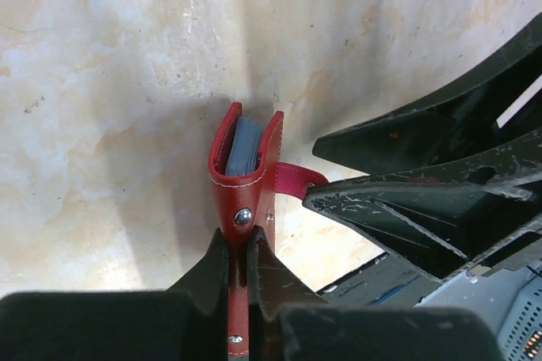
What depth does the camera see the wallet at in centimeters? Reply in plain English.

Roughly 11.7cm.

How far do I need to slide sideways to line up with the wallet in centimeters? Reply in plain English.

0.1cm to the right.

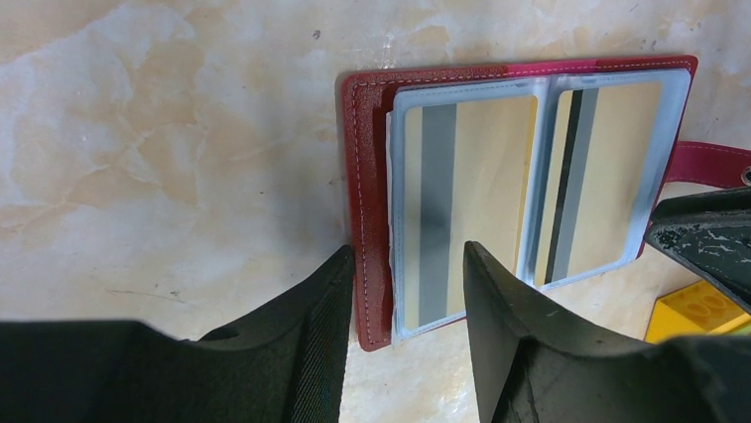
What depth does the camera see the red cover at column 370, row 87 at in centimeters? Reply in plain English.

Roughly 12.9cm.

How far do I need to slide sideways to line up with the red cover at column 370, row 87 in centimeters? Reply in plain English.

1.2cm to the left.

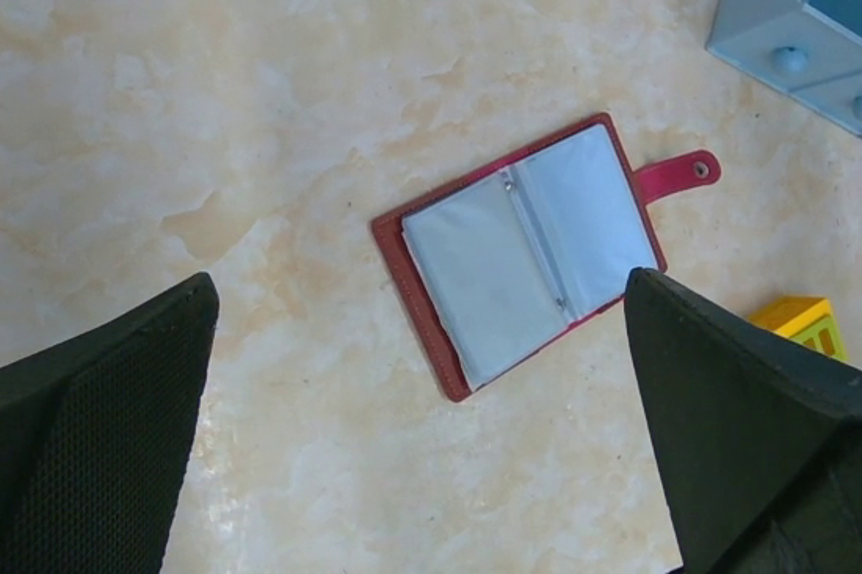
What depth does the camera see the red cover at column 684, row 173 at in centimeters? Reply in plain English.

Roughly 39.9cm.

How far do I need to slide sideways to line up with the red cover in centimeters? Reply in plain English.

15.3cm to the right.

